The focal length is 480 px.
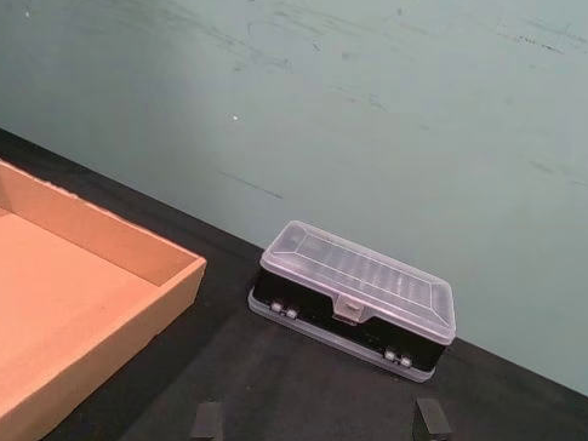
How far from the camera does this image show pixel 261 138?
0.729 metres

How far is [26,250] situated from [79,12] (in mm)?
562

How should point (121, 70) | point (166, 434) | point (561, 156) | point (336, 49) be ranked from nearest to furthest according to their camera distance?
point (166, 434) → point (561, 156) → point (336, 49) → point (121, 70)

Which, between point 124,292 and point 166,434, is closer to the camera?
point 166,434

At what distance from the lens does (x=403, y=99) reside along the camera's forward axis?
2.125 ft

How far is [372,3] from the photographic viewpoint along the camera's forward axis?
2.055 feet

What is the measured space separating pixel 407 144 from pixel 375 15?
0.172 metres

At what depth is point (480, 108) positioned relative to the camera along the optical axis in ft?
2.033

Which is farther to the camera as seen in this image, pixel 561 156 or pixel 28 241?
pixel 561 156

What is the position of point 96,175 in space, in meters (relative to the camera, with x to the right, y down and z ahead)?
(-0.207, -0.047, 0.497)

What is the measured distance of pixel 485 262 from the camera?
0.675m

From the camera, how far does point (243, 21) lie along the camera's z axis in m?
0.686

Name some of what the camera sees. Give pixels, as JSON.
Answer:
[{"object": "clear lid", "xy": [355, 298]}]

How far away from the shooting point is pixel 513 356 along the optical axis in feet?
2.307

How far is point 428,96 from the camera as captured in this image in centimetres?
63.5

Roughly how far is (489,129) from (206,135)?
1.342ft

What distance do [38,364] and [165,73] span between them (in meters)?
0.580

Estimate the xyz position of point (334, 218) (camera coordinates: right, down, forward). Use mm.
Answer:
(61, -2, 731)
